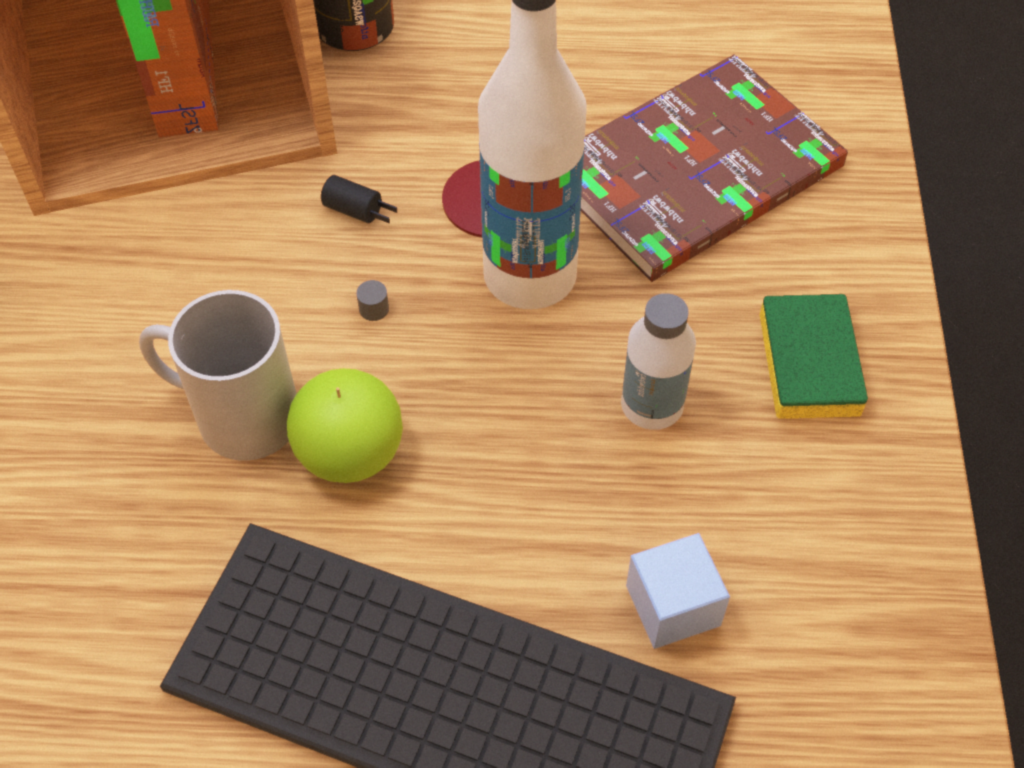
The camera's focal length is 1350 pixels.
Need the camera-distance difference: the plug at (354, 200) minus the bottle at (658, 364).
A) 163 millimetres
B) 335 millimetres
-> A) 163 millimetres
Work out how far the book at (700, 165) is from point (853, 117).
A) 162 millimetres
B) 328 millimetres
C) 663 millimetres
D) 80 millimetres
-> A) 162 millimetres
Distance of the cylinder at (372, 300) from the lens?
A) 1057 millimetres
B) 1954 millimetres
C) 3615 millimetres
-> A) 1057 millimetres
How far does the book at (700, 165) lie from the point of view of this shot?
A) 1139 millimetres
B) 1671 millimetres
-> A) 1139 millimetres
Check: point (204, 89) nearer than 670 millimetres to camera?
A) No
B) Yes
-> A) No
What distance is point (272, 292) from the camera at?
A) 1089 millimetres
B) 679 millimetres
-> A) 1089 millimetres
